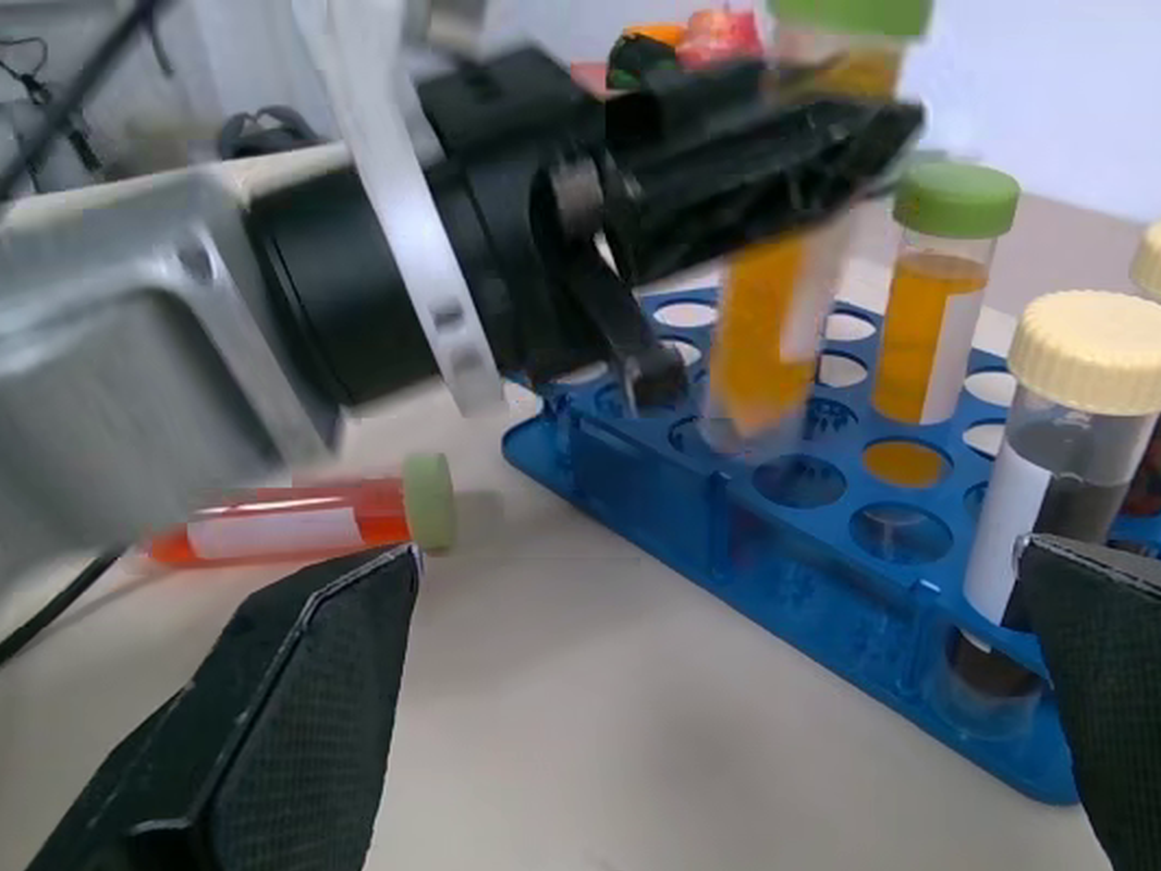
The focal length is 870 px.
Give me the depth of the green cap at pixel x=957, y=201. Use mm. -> 242mm
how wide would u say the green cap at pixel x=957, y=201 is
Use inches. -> 1.3in
